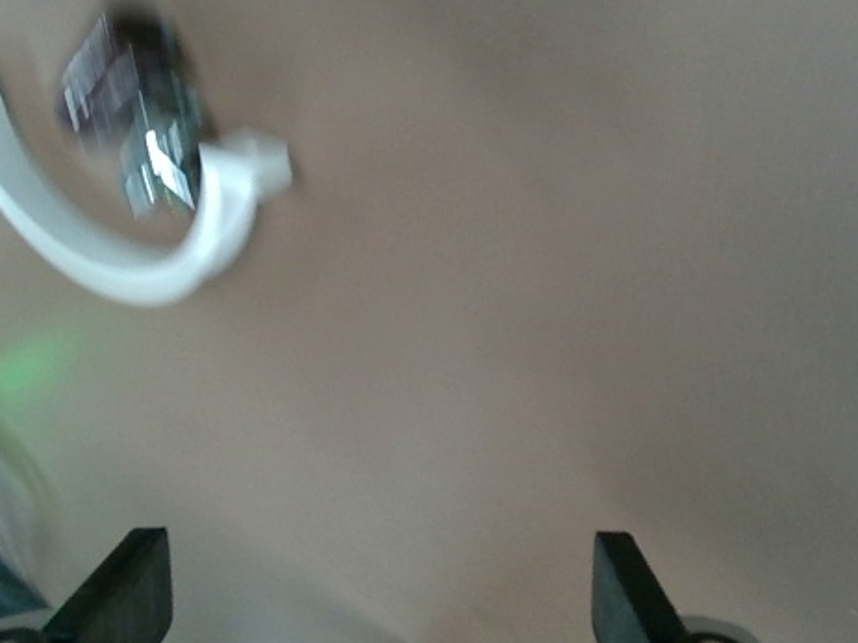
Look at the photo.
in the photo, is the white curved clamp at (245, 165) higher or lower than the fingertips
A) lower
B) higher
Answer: B
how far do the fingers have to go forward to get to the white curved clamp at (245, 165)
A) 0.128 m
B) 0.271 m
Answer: A
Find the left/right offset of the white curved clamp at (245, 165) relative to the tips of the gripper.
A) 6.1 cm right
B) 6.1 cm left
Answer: B
